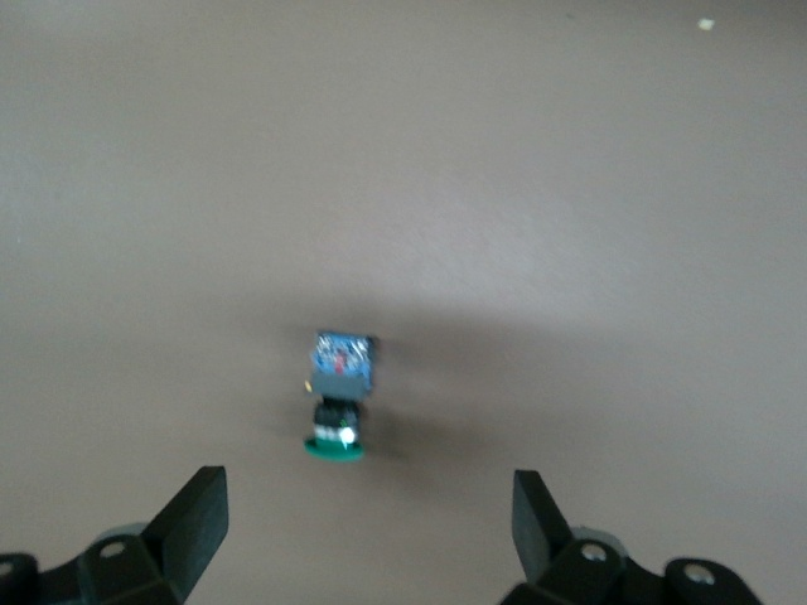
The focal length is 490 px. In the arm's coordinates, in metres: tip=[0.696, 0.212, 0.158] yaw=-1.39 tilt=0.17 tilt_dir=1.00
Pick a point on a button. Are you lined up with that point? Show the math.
Button: at (341, 402)
Where the gripper would land: (419, 394)
Error right in the picture ≈ -0.047 m
Error up in the picture ≈ -0.002 m
Picture right, in the arm's axes = (cos(yaw), sin(yaw)) = (cos(-1.39), sin(-1.39)) = (0.180, -0.984)
Picture up, in the arm's axes = (-sin(yaw), cos(yaw)) = (0.984, 0.180)
Move = error right · picture right + error up · picture up = -0.047 · (0.180, -0.984) + (-0.002) · (0.984, 0.180) = (-0.010, 0.046) m
Target = tip + move = (0.696, 0.212) + (-0.010, 0.046) = (0.686, 0.258) m
Length of the move = √((-0.010)² + 0.046²) = 0.047 m
Lined up (within 0.02 m)? 0.047 ≥ 0.02, so no
